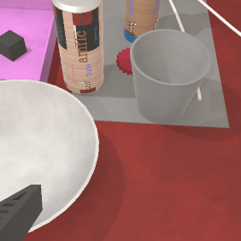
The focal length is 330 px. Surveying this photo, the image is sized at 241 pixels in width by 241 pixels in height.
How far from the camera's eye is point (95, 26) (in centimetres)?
35.7

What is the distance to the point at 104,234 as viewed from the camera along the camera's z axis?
0.333 metres

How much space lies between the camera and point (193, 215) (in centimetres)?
34.6

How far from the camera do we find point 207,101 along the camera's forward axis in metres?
0.440
